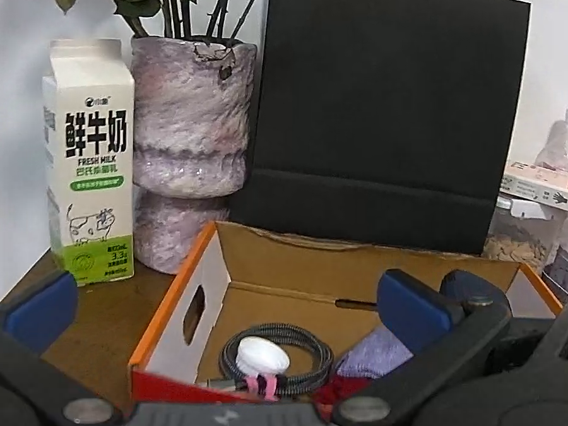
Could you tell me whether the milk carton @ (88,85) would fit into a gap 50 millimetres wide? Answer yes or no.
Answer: no
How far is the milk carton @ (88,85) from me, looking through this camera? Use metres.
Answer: 0.394 metres, roughly.
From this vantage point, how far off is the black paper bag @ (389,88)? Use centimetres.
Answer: It's roughly 41.7 centimetres from the lens.
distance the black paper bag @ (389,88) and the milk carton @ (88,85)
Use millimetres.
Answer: approx 272 millimetres
